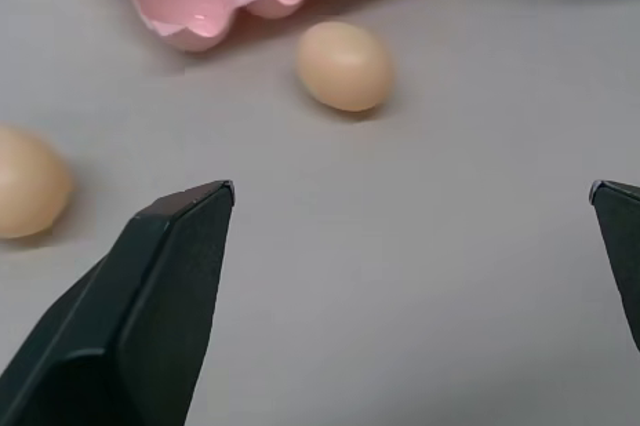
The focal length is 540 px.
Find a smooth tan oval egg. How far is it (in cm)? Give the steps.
Location: (0, 182)
Opposite edges: (1, 124), (1, 237)
Size in the image = 237 - 124 = 113 px
Actual size ≈ 4.2 cm
Depth = focal length * actual size / size in the image = 540 * 4.2 / 113 = 20.1 cm
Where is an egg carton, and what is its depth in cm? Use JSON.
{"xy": [191, 10], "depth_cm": 27.4}
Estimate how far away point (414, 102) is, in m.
0.271
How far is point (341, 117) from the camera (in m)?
0.259
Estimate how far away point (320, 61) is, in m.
0.248
